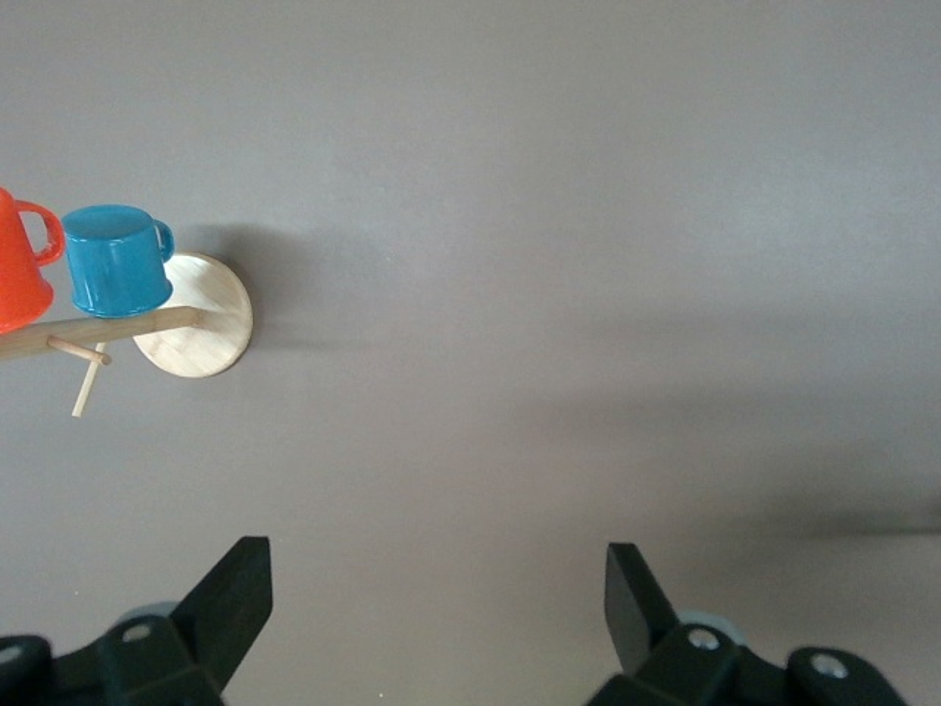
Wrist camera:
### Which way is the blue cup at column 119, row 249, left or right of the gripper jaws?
left

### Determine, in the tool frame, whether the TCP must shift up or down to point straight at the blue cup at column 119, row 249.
It's up.

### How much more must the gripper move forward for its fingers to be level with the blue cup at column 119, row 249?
The blue cup at column 119, row 249 is 28.3 centimetres ahead.

